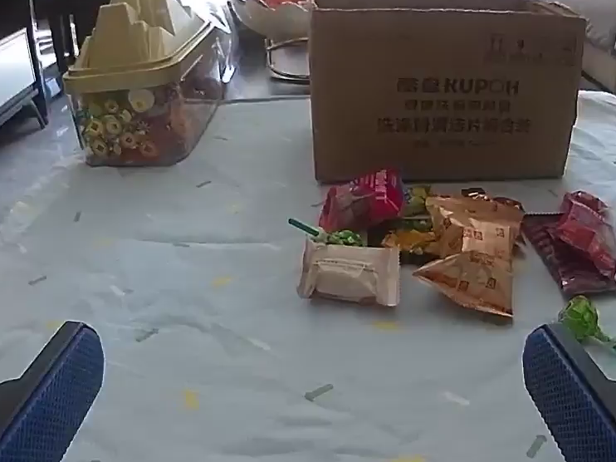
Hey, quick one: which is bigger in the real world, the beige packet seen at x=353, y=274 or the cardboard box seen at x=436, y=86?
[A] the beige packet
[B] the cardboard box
[B] the cardboard box
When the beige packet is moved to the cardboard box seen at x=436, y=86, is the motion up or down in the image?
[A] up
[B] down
[A] up
